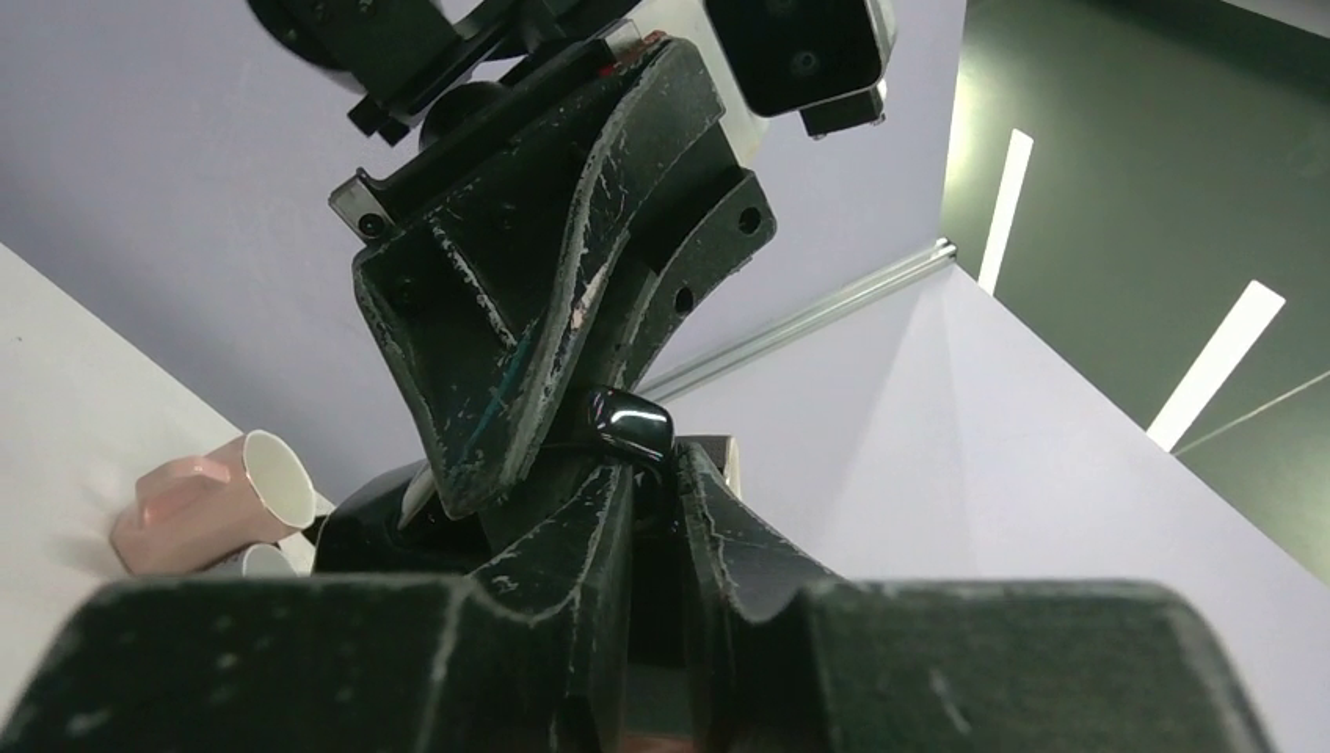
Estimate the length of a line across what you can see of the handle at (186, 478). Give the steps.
True span ~ 5.6 cm
Opposite edges: (139, 507), (215, 461)
Span in the image = sqrt((215 - 139)**2 + (507 - 461)**2) = 89 px
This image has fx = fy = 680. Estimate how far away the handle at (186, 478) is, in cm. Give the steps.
Distance = focal length * true span / span in the image = 680 * 5.6 / 89 = 42.8 cm
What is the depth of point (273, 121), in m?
0.573
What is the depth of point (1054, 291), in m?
2.540
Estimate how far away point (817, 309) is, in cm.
101.1
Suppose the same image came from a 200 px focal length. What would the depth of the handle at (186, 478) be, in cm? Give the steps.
Distance = focal length * true span / span in the image = 200 * 5.6 / 89 = 12.6 cm
